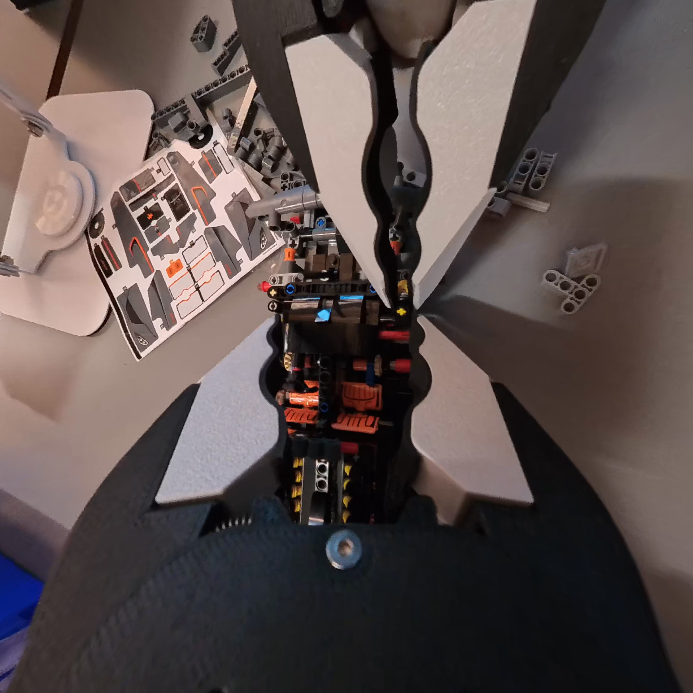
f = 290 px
Prompt: For the log: distance between the sticker sheet at column 180, row 247 and the grey table at column 562, row 412 in cm? Write numbers in words.
Response: Twenty-nine centimetres

Prompt: How far is the black lego car chassis at column 337, row 337 from where the picture was taken in cm? Write numbers in words.
Response: Fifteen centimetres

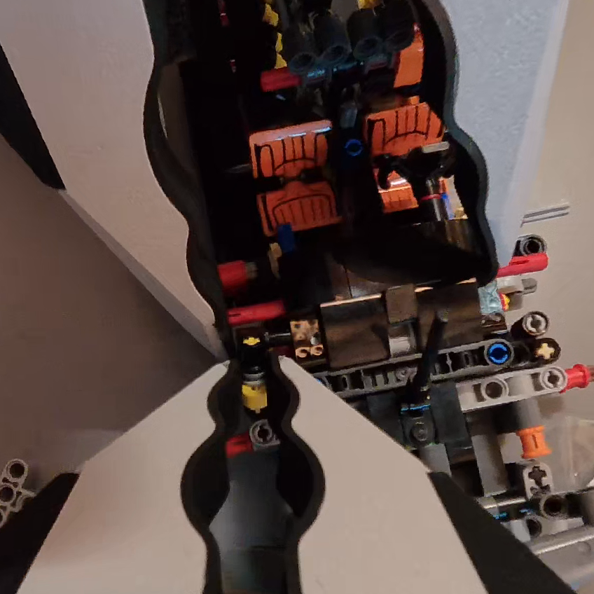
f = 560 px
Prompt: For the log: distance between pixel column 576, row 97 and the chassis at column 338, row 182 in cm? Write numbers in words.
Response: Ten centimetres

Prompt: How far is the chassis at column 338, row 182 from where the picture was taken in cm? Write numbers in words.
Response: Seventeen centimetres

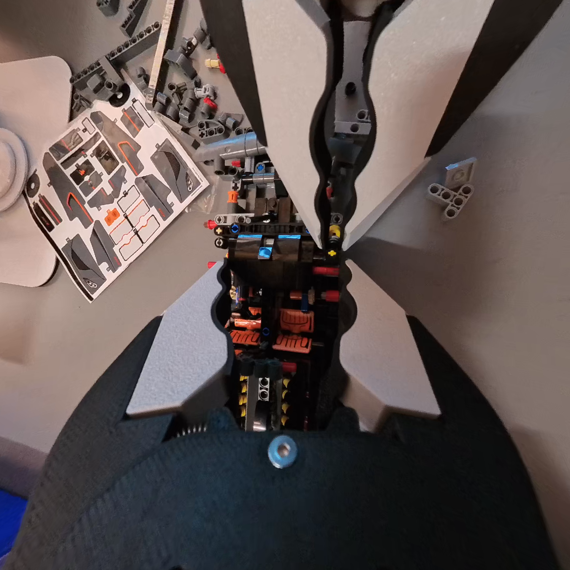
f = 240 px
Prompt: For the log: distance between the lego model at column 277, row 308 and pixel column 501, row 409 in cm? Write numbers in words.
Response: Fifteen centimetres

Prompt: How far is pixel column 300, row 41 from where the picture was taken in cm? Write numbers in words.
Response: Seven centimetres

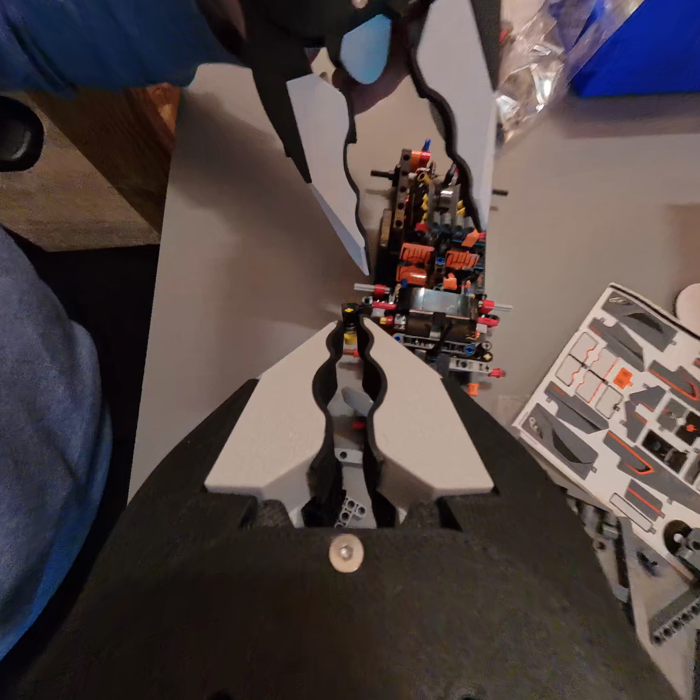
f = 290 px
Prompt: For the log: distance between the chassis at column 432, row 266 and the plastic bag at column 530, row 76 in cm? Write numbers in words.
Response: Twenty-three centimetres

Prompt: How far is the chassis at column 432, row 266 from where the picture was taken in cm? Write numbers in words.
Response: Twenty-two centimetres

